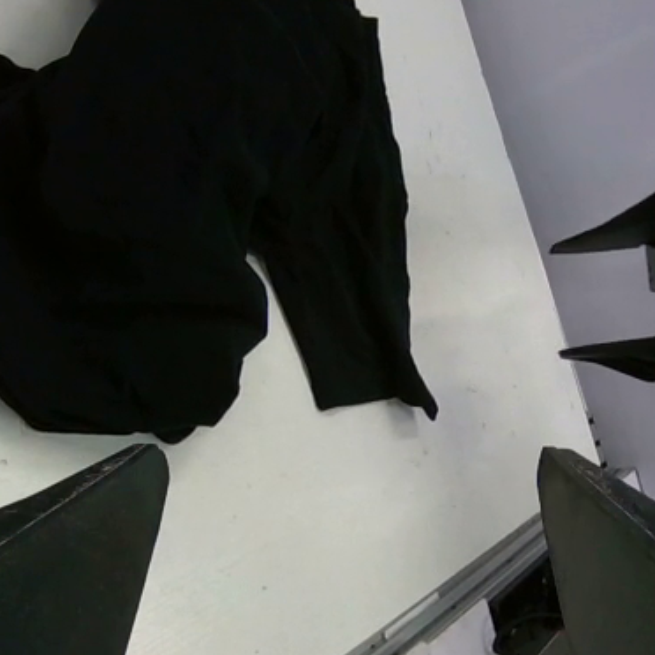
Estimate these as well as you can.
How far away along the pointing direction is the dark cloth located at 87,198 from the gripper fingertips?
Approximately 21.2 cm.
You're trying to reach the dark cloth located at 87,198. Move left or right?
Left.
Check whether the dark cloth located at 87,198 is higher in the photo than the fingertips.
Yes.
